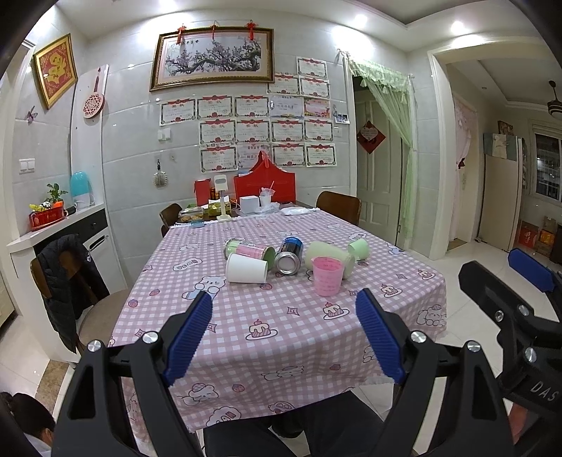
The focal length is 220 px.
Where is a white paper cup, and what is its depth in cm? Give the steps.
Position in the image: (242, 269)
Edges: (226, 267), (267, 270)
Size in pixels = sqrt((267 - 226)**2 + (270 - 267)**2) = 41 px
Actual size ~ 9.3 cm
Distance from the camera = focal length * actual size / size in pixels = 220 * 9.3 / 41 = 49.9 cm
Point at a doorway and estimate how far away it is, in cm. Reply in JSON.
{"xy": [379, 168], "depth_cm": 238.5}
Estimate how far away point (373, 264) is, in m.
0.565
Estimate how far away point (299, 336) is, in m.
0.332
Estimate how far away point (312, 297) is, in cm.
43.7
